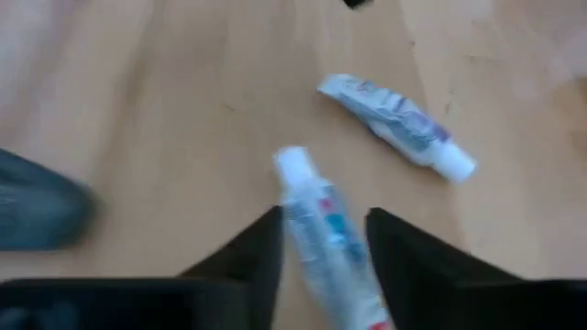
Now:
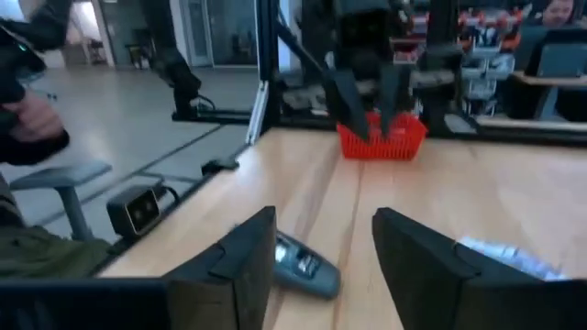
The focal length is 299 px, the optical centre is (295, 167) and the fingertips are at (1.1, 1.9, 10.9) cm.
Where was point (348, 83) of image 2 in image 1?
out of view
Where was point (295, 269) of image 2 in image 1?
out of view
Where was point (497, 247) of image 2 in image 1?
[376, 94]
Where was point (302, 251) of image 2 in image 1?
out of view
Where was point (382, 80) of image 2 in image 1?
out of view
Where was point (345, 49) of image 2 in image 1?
out of view
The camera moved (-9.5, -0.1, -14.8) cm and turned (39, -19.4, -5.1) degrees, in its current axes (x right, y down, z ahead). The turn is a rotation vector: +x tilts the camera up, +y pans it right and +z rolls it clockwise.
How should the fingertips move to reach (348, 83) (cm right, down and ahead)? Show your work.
In image 1: out of view, so can't triangulate
Depth ≈ 27.5 cm
Right of the camera = (x - centre x) · depth / focal length = (348 - 295) · 27.5 / 299 = 4.9 cm
Down from the camera = (y - centre y) · depth / focal length = (83 - 167) · 27.5 / 299 = -7.7 cm
Offset = (right, down, depth) - fingertips = (4.9, -7.7, 27.5) - (1.1, 1.9, 10.9) = (3.8, -9.6, 16.6) cm
Between the fingers? no
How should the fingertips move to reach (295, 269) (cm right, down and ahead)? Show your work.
In image 1: out of view, so can't triangulate
Depth ≈ 25.3 cm
Right of the camera = (x - centre x) · depth / focal length = (295 - 295) · 25.3 / 299 = 0.0 cm
Down from the camera = (y - centre y) · depth / focal length = (269 - 167) · 25.3 / 299 = 8.6 cm
Offset = (right, down, depth) - fingertips = (0.0, 8.6, 25.3) - (1.1, 1.9, 10.9) = (-1.1, 6.7, 14.4) cm
Between the fingers? no
